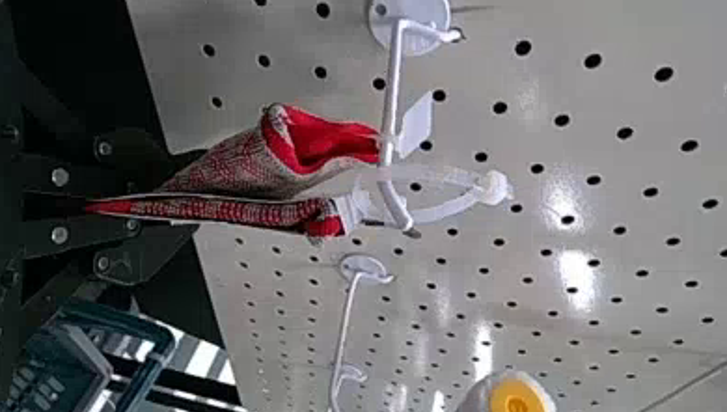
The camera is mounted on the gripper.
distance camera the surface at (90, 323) Seen from the camera, the surface at (90, 323) lies at a depth of 0.330 metres.
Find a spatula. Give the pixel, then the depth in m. I'd need a view that shows the spatula, and this one doesn't.
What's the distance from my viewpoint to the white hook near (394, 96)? The camera sees the white hook near (394, 96) at a depth of 0.138 metres.
